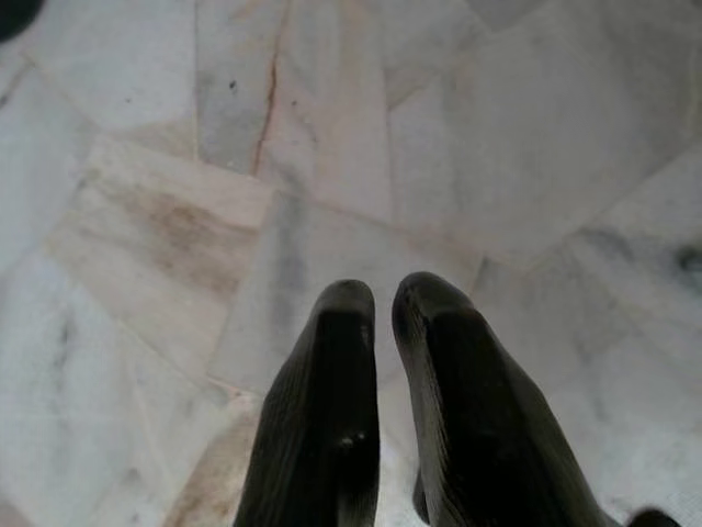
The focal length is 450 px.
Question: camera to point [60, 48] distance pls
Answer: Roughly 85.6 centimeters.

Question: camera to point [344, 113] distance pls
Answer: Roughly 77.9 centimeters.

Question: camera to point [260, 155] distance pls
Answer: Roughly 77.5 centimeters.

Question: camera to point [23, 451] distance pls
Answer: Roughly 73.2 centimeters.

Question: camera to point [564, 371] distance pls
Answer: Roughly 67.3 centimeters.

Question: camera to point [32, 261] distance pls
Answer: Roughly 79.9 centimeters.

